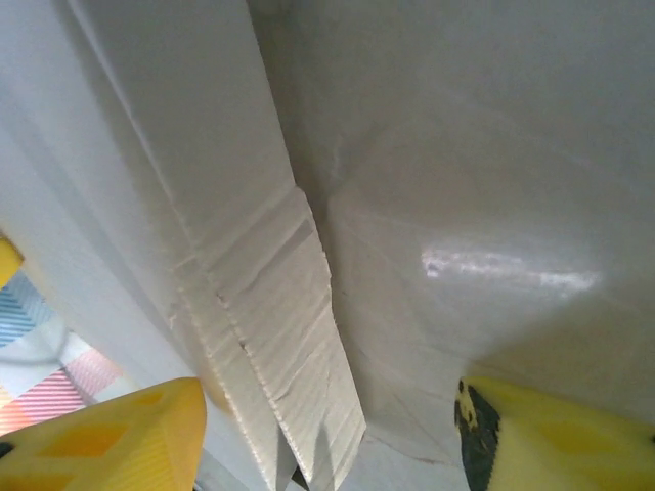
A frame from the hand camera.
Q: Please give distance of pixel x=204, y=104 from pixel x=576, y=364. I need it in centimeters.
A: about 7.8 cm
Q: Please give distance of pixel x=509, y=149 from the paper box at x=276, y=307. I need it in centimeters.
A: about 5.1 cm
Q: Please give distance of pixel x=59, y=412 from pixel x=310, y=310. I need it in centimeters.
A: about 79.9 cm
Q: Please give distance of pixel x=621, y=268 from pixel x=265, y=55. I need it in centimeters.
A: about 7.3 cm
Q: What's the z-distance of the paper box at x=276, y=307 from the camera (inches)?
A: about 3.2 in
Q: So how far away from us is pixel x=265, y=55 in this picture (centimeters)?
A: about 8.1 cm
